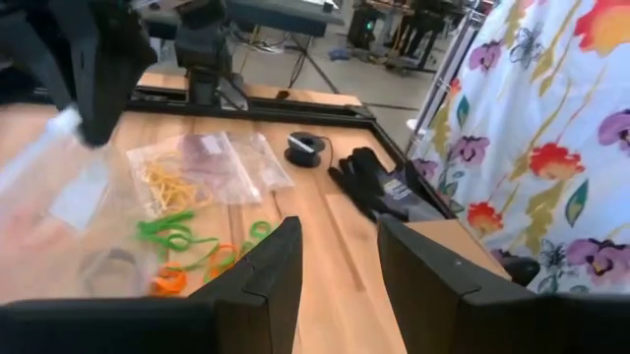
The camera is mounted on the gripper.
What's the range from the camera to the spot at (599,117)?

97.7 cm

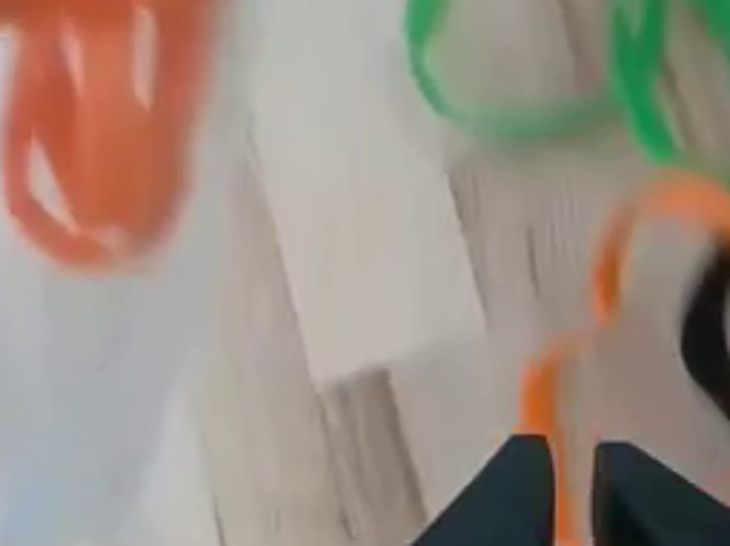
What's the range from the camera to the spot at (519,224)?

16.5 cm

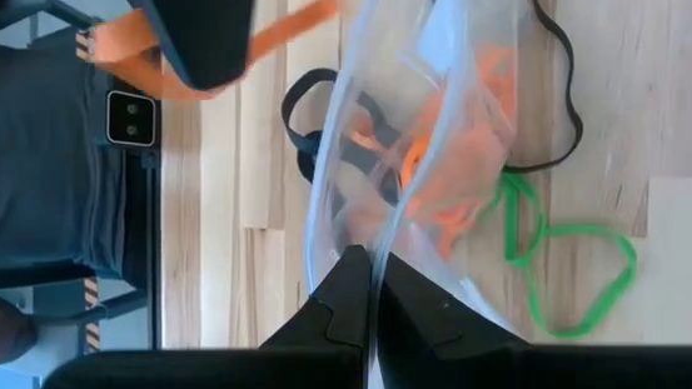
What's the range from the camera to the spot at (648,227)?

20.8 cm

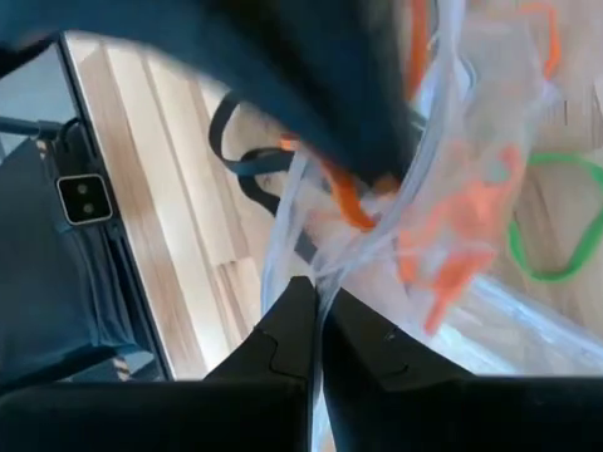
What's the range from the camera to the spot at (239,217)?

31.0 cm

